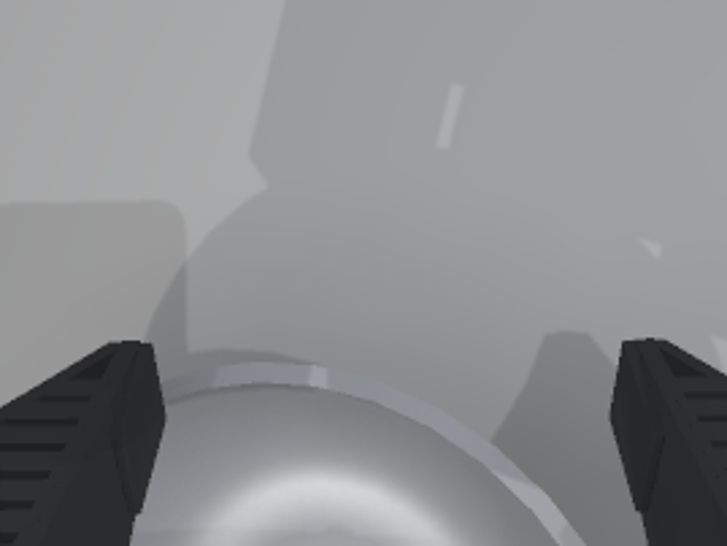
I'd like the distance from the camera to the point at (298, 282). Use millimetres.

Roughly 166mm

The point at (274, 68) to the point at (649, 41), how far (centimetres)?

Roughly 6.9cm

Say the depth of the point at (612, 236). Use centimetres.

Roughly 15.0cm

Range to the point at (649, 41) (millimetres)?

Roughly 146mm

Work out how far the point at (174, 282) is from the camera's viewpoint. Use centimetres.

Roughly 17.3cm

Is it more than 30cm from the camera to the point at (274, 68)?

No

